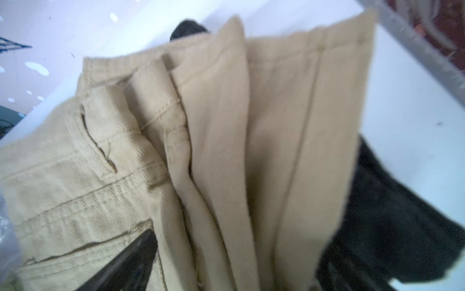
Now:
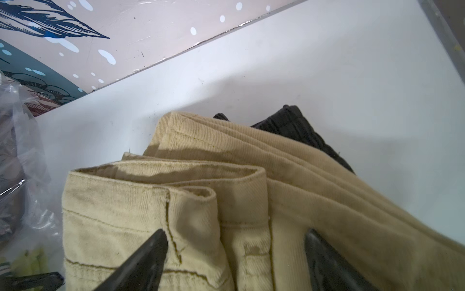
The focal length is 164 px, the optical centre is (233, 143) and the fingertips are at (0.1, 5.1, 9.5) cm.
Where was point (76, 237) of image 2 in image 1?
[17, 196]
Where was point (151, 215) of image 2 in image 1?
[71, 130]
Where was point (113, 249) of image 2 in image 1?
[52, 187]
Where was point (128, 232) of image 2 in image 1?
[59, 161]
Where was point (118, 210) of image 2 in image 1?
[43, 144]
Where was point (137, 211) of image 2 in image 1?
[59, 135]
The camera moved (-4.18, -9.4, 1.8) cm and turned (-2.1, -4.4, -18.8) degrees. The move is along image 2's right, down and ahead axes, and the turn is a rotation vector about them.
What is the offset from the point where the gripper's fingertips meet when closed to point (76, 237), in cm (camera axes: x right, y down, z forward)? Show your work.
In image 1: (17, 196)
Lens distortion: small
Corrected for the turn = (17, 196) rotated by (2.1, 4.4, 18.8) degrees = (45, 122)
Disparity in y = 122 - 237 = -115 px
Pixels from centre = 122 - 143 = -21 px
Depth = (focal length × move down - pixels from centre × move ahead) / disparity = (164 × (-9.4) - (-21) × 1.8) / (-115) = (-1541.6 - (-37.8)) / (-115) = -1503.8 / (-115) = 13.1 cm
Right of the camera ≈ -12.6 cm
Down from the camera ≈ 7.1 cm
From the fingertips = (right, down, depth) - fingertips = (-12.6, 7.1, 13.1) - (0.1, 5.1, 9.5) = (-12.7, 2.0, 3.6) cm
Would closing now pinch that exact spot? no
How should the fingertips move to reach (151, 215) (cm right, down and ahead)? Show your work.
In image 1: (71, 130)
Lens distortion: small
Corrected for the turn = (71, 130) rotated by (2.1, 4.4, 18.8) degrees = (105, 78)
Disparity in y = 78 - 215 = -137 px
Pixels from centre = 78 - 143 = -65 px
Depth = (focal length × move down - pixels from centre × move ahead) / disparity = (164 × (-9.4) - (-65) × 1.8) / (-137) = (-1541.6 - (-117)) / (-137) = -1424.6 / (-137) = 10.4 cm
Right of the camera ≈ -5.2 cm
Down from the camera ≈ 4.3 cm
From the fingertips = (right, down, depth) - fingertips = (-5.2, 4.3, 10.4) - (0.1, 5.1, 9.5) = (-5.3, -0.8, 0.9) cm
Would closing now pinch that exact spot? no
